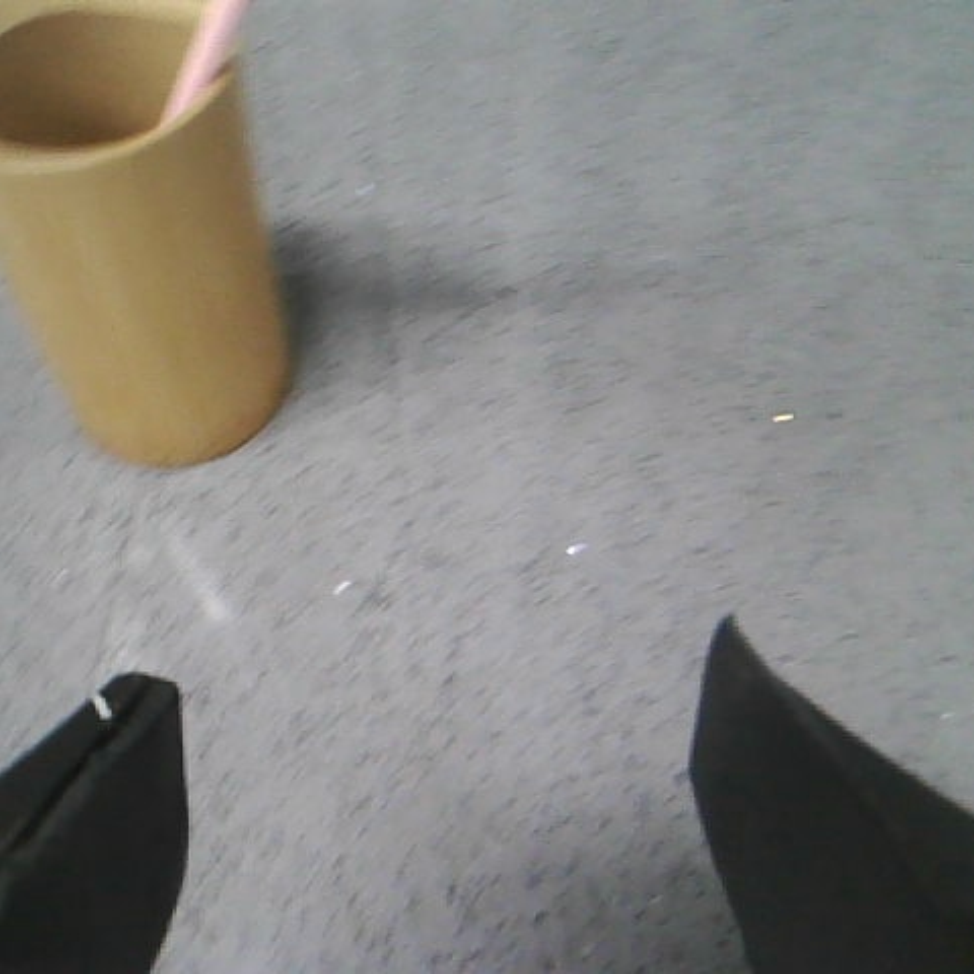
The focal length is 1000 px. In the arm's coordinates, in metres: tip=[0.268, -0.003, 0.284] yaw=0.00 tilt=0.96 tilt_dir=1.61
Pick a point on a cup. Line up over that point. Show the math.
Cup: pixel (120, 218)
Where the gripper would land: (484, 970)
Gap right in the picture ≈ -0.080 m
Gap up in the picture ≈ 0.155 m
Picture right, in the arm's axes = (cos(yaw), sin(yaw)) = (cos(0.00), sin(0.00)) = (1.000, 0.000)
Picture up, in the arm's axes = (-sin(yaw), cos(yaw)) = (0.000, 1.000)
Move = gap right · picture right + gap up · picture up = -0.080 · (1.000, 0.000) + 0.155 · (0.000, 1.000) = (-0.080, 0.155) m
Target = tip + move = (0.268, -0.003) + (-0.080, 0.155) = (0.188, 0.152) m
Distance to move = √((-0.080)² + 0.155²) = 0.174 m
Already lined up (within 0.02 m)? 0.174 ≥ 0.02, so no
